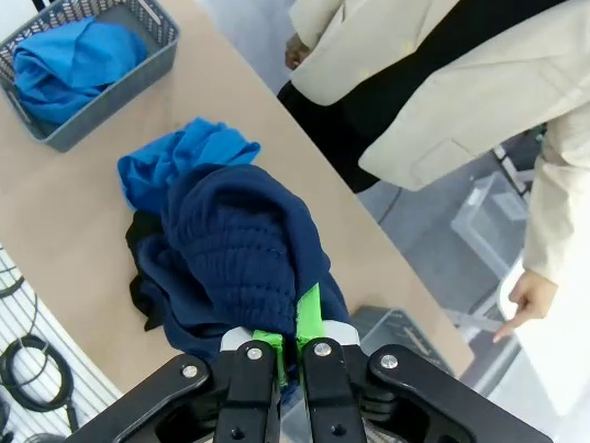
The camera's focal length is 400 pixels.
Prompt: How far apart, point to point, are point x=392, y=230 and point x=413, y=229? (in cm) Digits only.
Response: 11.7

Prompt: Which is more close to camera, point x=84, y=101 or point x=34, y=439?
Response: point x=84, y=101

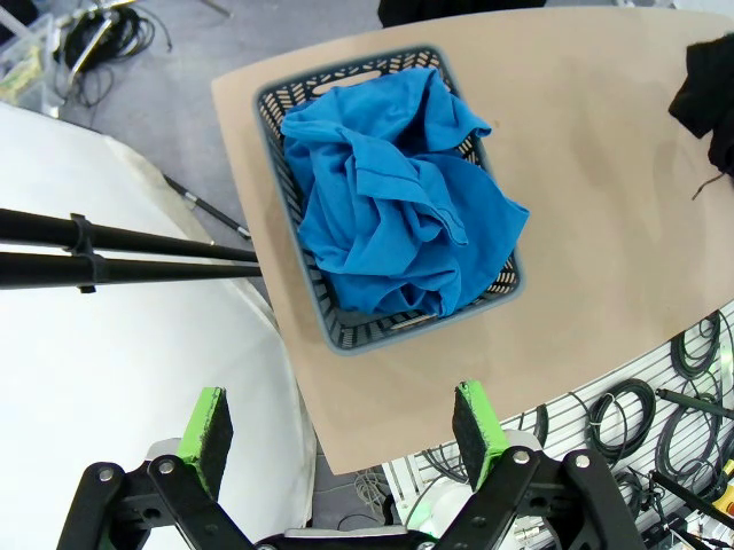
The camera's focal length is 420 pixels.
Prompt: How far apart, point to point, are point x=637, y=53 and the blue garment at x=396, y=196? (in cm) Digits only.
Response: 61.3

Prompt: Which is more close to camera, the blue garment at x=396, y=196 or point x=119, y=72?
Response: blue garment at x=396, y=196

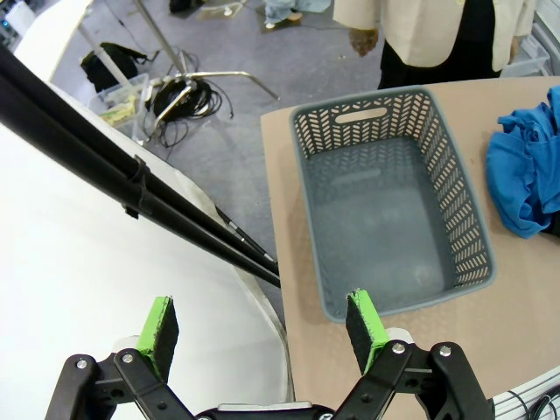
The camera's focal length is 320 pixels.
Prompt: How far apart, point to point, are point x=283, y=175 and point x=267, y=70? (in cm) Digits only.
Response: 150.3

Prompt: Which is more close to camera, point x=94, y=155 or the blue garment at x=525, y=175?
Response: point x=94, y=155

